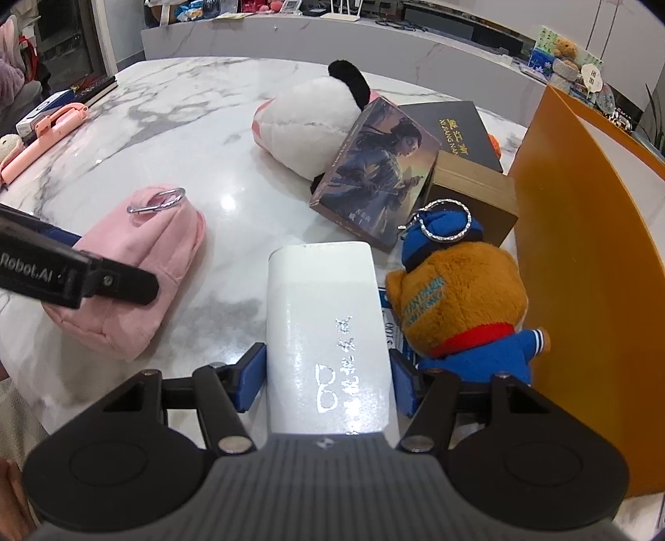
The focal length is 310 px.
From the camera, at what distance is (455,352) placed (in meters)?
0.123

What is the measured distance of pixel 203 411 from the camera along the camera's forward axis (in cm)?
6.9

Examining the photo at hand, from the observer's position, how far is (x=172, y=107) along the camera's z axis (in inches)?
13.66

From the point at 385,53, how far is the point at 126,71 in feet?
4.687

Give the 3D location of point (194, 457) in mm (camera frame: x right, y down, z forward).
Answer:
(-26, 34, 50)

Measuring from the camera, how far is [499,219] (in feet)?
0.553

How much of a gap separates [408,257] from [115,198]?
0.267m

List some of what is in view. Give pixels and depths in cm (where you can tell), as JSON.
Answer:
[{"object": "orange bin wall", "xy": [582, 250], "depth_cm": 13.1}, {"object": "tall white box", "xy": [328, 316]}, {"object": "gold box", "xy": [470, 187], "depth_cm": 17.0}, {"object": "panda plush", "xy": [308, 121], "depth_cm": 20.4}, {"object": "illustrated box", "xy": [374, 187], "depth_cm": 18.3}, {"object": "black box", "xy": [453, 129], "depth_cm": 22.1}]

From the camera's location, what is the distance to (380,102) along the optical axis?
181 mm

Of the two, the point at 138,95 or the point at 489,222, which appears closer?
the point at 489,222

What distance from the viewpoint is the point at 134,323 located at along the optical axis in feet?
0.477

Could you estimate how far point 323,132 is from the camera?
0.669 ft

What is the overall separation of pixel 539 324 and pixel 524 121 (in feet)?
5.206

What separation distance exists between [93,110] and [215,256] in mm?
467

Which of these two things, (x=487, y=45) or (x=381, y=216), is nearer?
(x=381, y=216)

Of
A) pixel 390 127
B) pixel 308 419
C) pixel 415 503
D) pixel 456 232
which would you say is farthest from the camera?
pixel 390 127

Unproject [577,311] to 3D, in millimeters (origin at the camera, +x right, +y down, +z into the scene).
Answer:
(136, 16, 126)

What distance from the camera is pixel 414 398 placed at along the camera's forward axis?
9.2 centimetres
